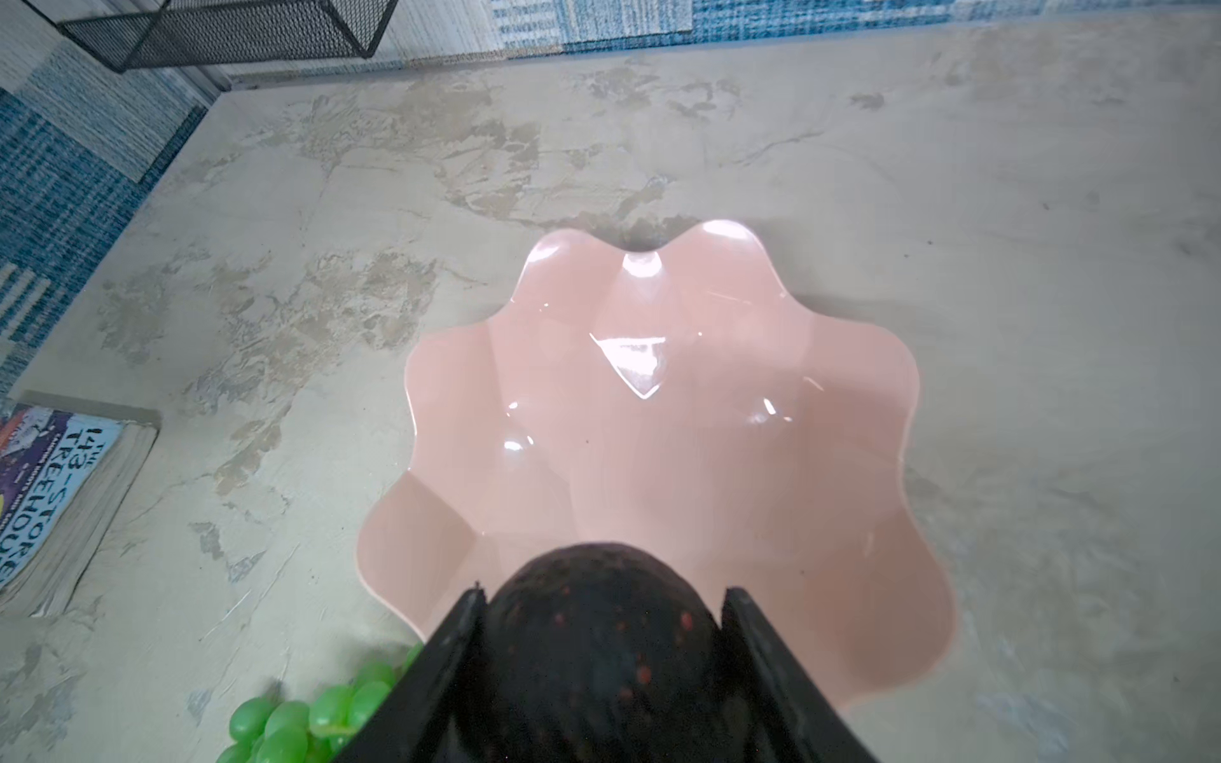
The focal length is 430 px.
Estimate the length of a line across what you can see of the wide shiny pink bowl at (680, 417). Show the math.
Real size ≈ 23.9 cm
Opposite edges: (409, 400), (901, 483)
Size in the image = √((901 − 409)² + (483 − 400)²) = 499 px
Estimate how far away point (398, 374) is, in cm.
31.6
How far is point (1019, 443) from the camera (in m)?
0.216
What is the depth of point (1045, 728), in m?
0.177
